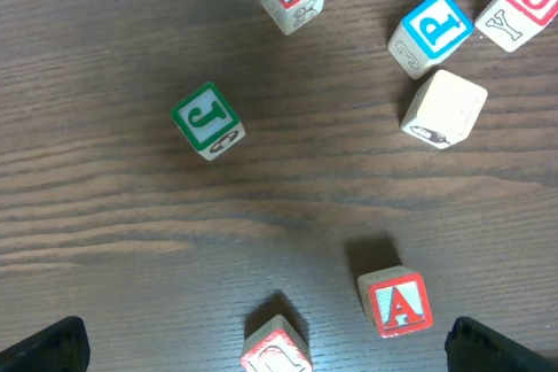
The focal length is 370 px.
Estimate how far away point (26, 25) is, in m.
0.249
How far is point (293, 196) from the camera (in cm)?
23.6
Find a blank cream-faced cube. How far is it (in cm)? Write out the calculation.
Position in the image: (440, 118)
Edges: (429, 142), (460, 77)
Size in pixels = √((460 - 429)² + (142 - 77)²) = 72 px
True size ≈ 3.9 cm
Distance = focal length · true size / size in pixels = 370 · 3.9 / 72 = 20.0 cm
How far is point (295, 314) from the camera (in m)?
0.233
